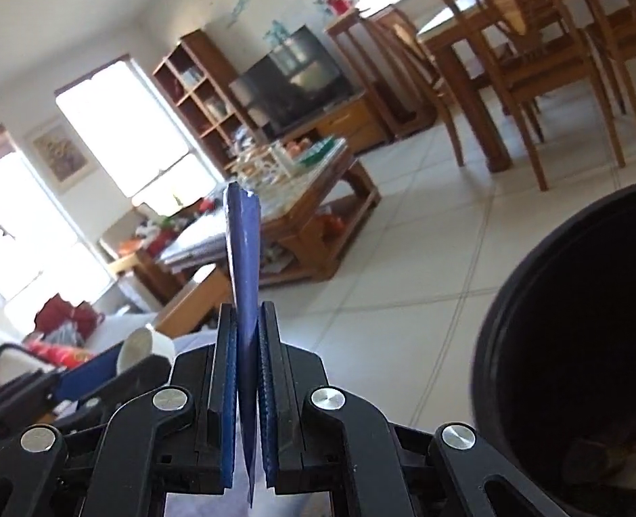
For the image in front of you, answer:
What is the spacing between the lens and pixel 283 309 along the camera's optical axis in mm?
2252

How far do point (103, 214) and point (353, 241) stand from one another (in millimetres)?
2719

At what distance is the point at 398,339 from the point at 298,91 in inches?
117.16

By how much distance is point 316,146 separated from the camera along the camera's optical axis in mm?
2510

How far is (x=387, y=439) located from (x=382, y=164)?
3192 mm

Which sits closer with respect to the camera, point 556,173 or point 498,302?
point 498,302

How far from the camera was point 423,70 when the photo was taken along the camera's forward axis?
2164 mm

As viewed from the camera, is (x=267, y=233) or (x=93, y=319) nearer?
(x=267, y=233)

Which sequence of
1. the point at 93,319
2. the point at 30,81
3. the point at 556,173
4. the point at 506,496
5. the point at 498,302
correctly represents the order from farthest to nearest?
1. the point at 30,81
2. the point at 93,319
3. the point at 556,173
4. the point at 498,302
5. the point at 506,496

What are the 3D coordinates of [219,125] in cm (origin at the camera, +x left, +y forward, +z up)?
(109.2, 448.9, 150.5)

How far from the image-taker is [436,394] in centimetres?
120.2

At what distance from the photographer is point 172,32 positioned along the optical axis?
4.266m

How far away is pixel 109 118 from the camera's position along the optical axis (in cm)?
397.7

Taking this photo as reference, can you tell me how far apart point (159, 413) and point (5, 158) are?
4.319 m

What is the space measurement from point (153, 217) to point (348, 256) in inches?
94.13

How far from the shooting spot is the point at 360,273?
209.0cm

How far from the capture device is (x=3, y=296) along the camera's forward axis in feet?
9.788

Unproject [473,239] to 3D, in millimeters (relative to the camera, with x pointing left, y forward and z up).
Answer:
(-665, 1704, 67)

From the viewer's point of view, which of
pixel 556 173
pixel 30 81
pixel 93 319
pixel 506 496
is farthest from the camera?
pixel 30 81

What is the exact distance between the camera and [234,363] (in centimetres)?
9.4

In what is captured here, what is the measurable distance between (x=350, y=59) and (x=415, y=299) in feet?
7.731

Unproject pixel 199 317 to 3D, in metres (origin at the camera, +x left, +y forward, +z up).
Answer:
(0.419, 1.451, -0.214)
